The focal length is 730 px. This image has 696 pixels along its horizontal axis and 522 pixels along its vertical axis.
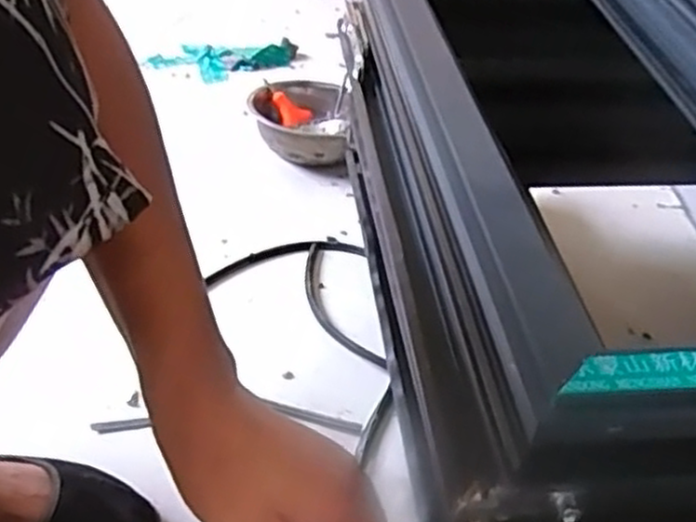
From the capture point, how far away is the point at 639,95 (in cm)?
72.3

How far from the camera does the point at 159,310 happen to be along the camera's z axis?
316 millimetres

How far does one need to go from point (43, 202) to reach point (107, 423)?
42.3cm

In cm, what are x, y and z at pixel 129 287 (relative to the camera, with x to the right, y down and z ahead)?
(-9.4, 1.3, 32.0)

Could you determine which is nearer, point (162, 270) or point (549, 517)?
point (549, 517)

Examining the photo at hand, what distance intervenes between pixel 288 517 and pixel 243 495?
0.067 ft

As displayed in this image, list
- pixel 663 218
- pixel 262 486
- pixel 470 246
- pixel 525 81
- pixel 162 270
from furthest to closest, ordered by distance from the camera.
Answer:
pixel 663 218 → pixel 525 81 → pixel 470 246 → pixel 162 270 → pixel 262 486

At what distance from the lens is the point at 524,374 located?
0.288 meters

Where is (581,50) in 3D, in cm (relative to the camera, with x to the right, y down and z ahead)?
(22.3, -19.6, 73.1)

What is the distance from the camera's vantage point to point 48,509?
51.4cm

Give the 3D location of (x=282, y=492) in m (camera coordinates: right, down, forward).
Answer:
(-0.026, 0.094, 0.285)

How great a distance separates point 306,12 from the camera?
145.2 centimetres

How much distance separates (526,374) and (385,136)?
0.289 metres

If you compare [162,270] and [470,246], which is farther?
[470,246]

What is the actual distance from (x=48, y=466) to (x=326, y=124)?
604 mm

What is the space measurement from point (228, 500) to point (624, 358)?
0.168 meters

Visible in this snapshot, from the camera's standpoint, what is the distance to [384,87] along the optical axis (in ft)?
1.867

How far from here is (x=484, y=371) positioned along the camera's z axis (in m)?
0.315

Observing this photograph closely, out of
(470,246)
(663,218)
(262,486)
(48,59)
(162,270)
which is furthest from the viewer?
(663,218)

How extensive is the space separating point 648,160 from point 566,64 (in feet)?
0.438

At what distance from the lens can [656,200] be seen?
951 millimetres

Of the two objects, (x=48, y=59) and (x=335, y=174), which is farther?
(x=335, y=174)

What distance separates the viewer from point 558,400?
0.272m
